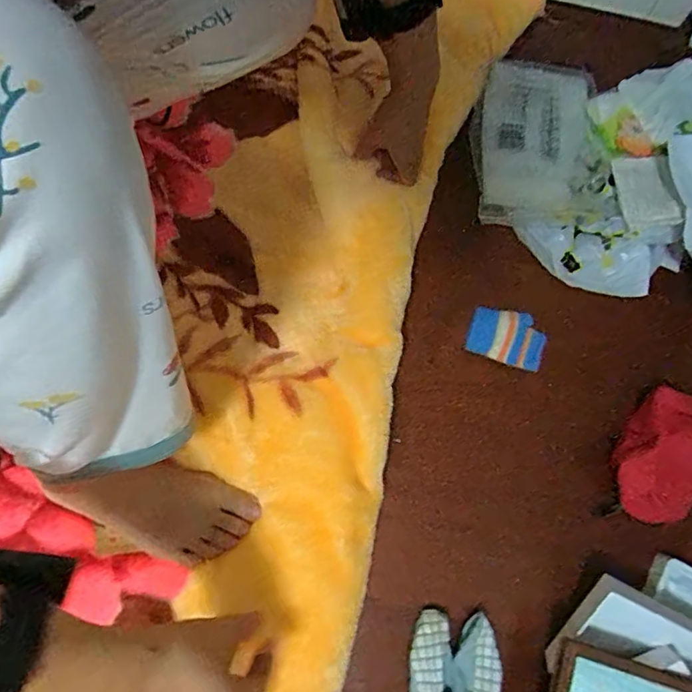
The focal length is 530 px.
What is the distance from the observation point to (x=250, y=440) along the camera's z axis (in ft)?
1.701

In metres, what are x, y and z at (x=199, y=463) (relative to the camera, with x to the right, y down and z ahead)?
(-0.145, 0.116, 0.521)

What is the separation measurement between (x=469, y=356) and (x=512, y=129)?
0.891 feet

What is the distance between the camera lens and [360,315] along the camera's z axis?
0.519m

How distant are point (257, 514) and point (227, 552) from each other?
45mm

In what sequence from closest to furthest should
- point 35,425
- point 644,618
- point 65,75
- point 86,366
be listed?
point 65,75 → point 86,366 → point 35,425 → point 644,618

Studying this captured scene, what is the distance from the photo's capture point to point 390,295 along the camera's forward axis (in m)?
0.514

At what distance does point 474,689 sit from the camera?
486 millimetres

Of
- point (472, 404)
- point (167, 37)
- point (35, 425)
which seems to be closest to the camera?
point (35, 425)

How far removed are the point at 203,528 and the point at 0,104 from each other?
0.421 metres

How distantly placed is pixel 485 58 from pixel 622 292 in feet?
1.038

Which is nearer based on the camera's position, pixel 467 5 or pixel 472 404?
pixel 472 404

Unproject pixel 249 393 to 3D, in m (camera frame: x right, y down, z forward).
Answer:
(-0.097, 0.048, 0.532)

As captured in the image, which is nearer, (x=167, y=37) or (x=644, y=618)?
(x=167, y=37)

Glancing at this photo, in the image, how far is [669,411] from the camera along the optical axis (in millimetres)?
532

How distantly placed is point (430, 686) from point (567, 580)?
0.548ft

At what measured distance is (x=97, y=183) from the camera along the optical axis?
0.656 feet

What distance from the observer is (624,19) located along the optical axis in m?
0.606

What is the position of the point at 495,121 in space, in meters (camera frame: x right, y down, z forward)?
(0.174, -0.261, 0.613)

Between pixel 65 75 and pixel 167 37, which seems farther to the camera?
pixel 167 37

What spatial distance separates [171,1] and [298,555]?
1.522 feet

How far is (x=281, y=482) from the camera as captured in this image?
1.661 feet

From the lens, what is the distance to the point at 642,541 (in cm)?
51.9
